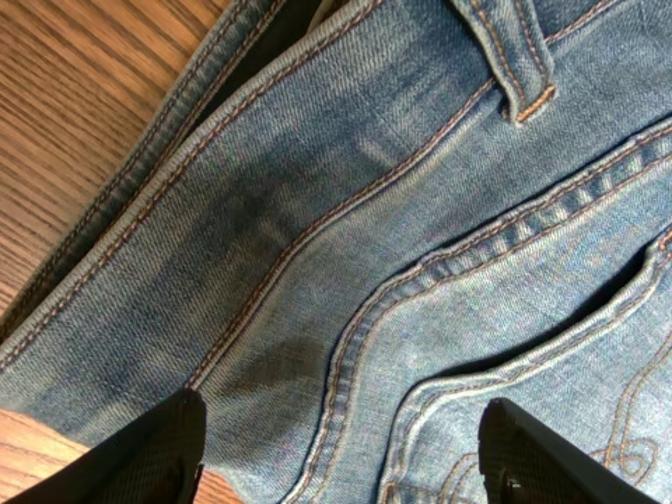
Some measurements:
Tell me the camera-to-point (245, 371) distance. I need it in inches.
5
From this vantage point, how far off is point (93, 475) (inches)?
2
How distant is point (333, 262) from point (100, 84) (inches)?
3
